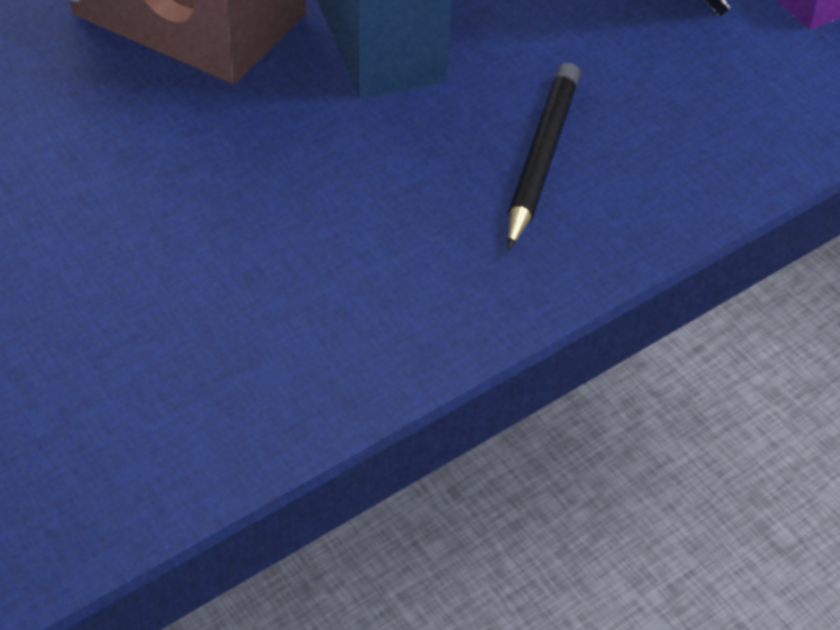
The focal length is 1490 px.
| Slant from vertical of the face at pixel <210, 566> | 0 deg |
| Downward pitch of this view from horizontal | 51 deg |
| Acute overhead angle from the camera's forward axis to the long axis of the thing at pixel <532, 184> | 14 deg |
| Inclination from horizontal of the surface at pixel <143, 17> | 90 deg |
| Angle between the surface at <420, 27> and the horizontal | 90 deg |
